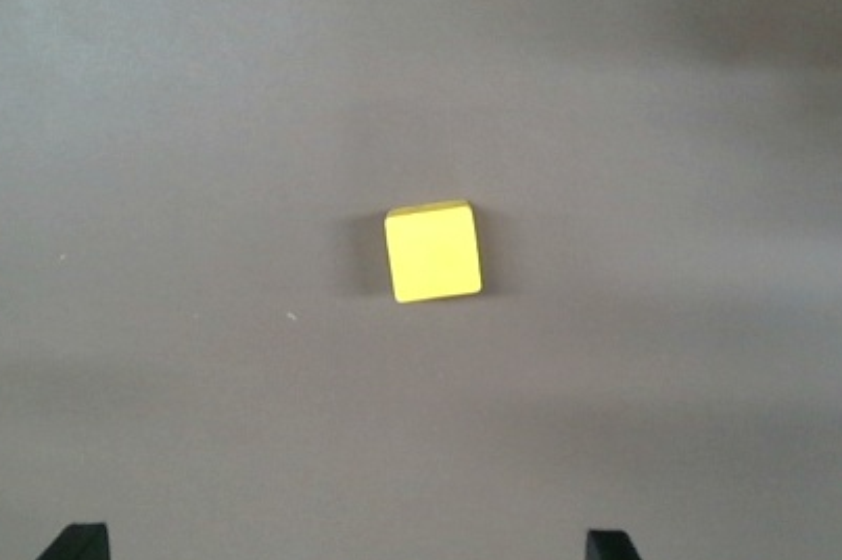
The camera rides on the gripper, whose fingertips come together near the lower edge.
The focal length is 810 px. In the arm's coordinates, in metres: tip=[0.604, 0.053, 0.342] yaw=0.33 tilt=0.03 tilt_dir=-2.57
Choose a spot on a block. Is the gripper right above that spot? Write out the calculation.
Block: at (429, 255)
Spot straight below the gripper: (399, 296)
Offset right in the picture ≈ 0.017 m
Offset up in the picture ≈ 0.023 m
Picture right, in the arm's axes = (cos(yaw), sin(yaw)) = (cos(0.33), sin(0.33)) = (0.946, 0.324)
Picture up, in the arm's axes = (-sin(yaw), cos(yaw)) = (-0.324, 0.946)
Move = offset right × picture right + offset up × picture up = 0.017 × (0.946, 0.324) + 0.023 × (-0.324, 0.946) = (0.009, 0.027) m
Goal = tip + move = (0.604, 0.053) + (0.009, 0.027) = (0.613, 0.080) m
Distance to move = √(0.009² + 0.027²) = 0.028 m
Lined up (within 0.02 m)? 0.028 ≥ 0.02, so no
